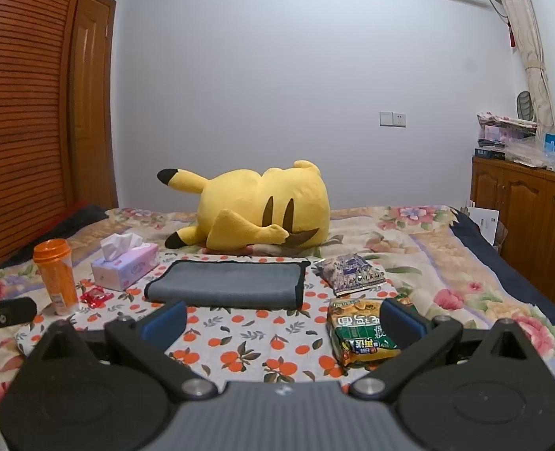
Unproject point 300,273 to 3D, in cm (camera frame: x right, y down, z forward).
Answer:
(4.8, 10.0, 60.8)

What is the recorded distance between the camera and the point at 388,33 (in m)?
1.509

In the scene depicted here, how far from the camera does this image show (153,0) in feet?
5.218

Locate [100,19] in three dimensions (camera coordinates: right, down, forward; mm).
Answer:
(-1335, -1541, 1474)

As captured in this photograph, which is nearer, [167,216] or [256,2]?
[167,216]

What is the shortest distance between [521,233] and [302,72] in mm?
1581

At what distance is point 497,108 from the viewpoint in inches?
58.97

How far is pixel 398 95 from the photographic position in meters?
1.624

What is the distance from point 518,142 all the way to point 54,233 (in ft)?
7.339

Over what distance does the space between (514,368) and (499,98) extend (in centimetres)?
227.3

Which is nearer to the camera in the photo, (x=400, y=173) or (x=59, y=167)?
(x=59, y=167)

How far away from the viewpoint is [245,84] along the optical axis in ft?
5.679

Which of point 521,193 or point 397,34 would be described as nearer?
point 521,193

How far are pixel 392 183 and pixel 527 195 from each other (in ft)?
2.939

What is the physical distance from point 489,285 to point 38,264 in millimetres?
941

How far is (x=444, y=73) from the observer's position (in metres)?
1.520

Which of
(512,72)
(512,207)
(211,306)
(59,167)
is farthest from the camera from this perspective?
(512,72)

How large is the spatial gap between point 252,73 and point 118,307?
1666 mm

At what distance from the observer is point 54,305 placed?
17.01 inches

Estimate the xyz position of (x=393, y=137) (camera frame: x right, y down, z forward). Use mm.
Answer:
(731, -562, 1704)

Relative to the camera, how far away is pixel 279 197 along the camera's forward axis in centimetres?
79.4

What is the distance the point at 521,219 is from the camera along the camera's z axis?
1.113m

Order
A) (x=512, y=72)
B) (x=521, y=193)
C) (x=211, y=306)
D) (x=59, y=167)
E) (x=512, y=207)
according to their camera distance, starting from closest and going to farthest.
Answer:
(x=211, y=306) → (x=59, y=167) → (x=521, y=193) → (x=512, y=207) → (x=512, y=72)
